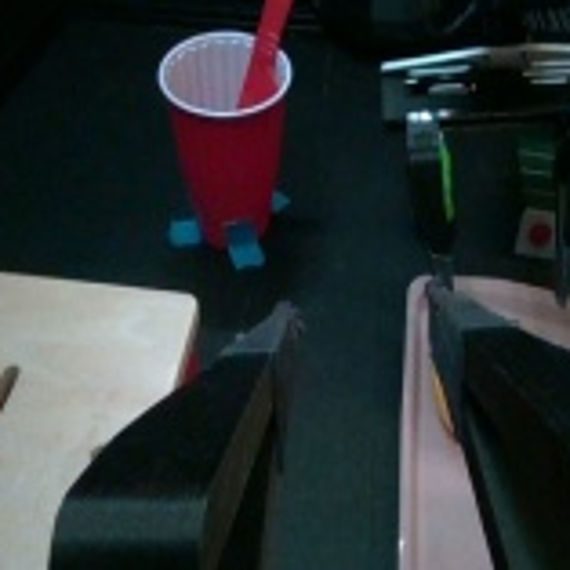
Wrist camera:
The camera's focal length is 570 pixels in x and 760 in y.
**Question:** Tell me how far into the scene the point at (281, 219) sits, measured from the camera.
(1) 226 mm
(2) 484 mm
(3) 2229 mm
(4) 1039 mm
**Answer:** 2

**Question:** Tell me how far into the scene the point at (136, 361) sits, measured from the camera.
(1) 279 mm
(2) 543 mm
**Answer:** 1

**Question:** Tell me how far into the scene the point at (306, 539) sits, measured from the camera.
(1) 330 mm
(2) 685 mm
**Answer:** 1

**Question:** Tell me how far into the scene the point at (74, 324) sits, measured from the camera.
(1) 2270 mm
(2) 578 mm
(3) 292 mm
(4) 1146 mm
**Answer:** 3

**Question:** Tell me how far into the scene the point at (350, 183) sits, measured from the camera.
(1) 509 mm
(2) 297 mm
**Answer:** 1

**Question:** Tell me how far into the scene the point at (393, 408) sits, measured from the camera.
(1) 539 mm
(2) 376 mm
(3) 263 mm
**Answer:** 2

